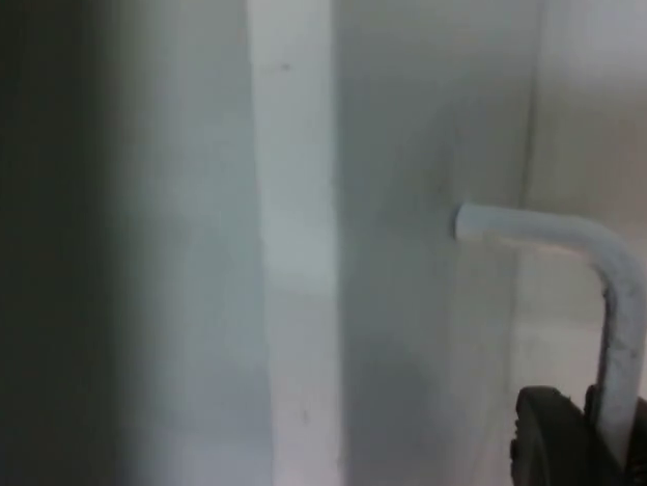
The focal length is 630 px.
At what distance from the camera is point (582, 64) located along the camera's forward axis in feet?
0.426

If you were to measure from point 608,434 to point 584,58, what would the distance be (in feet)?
0.239

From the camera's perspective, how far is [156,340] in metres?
0.188

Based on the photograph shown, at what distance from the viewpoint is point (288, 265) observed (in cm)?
9.5

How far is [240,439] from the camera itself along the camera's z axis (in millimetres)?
183

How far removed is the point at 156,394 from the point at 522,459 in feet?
0.376

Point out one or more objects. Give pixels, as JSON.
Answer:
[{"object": "white handle", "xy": [624, 291]}]

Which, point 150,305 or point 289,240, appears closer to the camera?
point 289,240

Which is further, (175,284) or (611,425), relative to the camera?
(175,284)

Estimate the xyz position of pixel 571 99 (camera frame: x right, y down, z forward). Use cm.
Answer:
(5.2, -3.0, 13.4)

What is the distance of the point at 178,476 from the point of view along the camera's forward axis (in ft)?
0.625

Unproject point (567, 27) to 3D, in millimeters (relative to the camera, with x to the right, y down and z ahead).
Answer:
(49, -43, 130)

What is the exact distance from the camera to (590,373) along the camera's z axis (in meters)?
0.151

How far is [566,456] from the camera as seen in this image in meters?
0.090

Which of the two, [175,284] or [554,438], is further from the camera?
[175,284]

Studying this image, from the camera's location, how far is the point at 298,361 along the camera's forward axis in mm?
98

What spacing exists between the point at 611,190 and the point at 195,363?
0.119 meters
